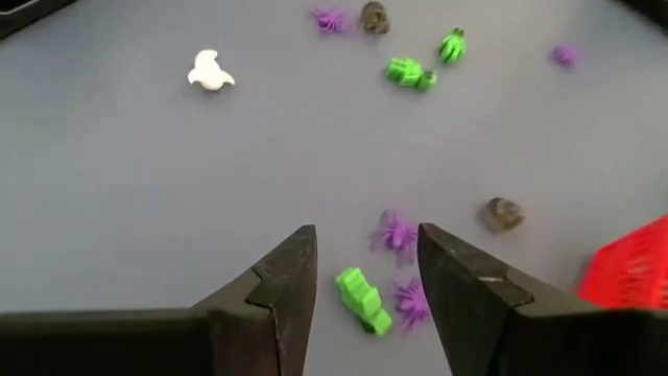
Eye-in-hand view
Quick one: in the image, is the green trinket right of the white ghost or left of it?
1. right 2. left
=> 1. right
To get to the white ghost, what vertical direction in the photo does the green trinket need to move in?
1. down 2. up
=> 2. up
